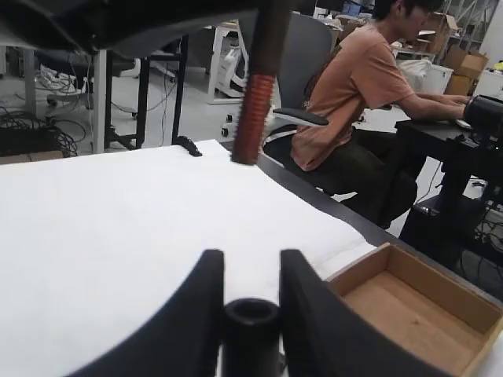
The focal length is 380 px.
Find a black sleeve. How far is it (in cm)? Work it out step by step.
Position in the image: (251, 329)
Opposite edges: (223, 337), (279, 337)
Size in pixels = 279 - 223 = 56 px
Physical size: about 1.5 cm
Depth = focal length * physical size / size in pixels = 380 * 1.5 / 56 = 10.2 cm
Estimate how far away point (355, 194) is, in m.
1.611
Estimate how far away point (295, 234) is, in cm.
57.3
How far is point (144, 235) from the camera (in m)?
0.506
